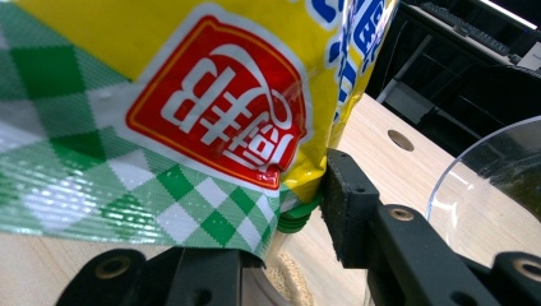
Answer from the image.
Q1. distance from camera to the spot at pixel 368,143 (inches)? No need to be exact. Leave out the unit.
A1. 16

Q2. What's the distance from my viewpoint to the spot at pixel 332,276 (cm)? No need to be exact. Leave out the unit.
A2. 22

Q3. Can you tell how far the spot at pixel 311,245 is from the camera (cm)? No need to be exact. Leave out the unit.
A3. 23

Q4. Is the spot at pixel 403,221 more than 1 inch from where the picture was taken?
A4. yes

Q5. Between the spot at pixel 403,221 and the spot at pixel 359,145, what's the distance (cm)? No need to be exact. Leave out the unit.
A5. 32

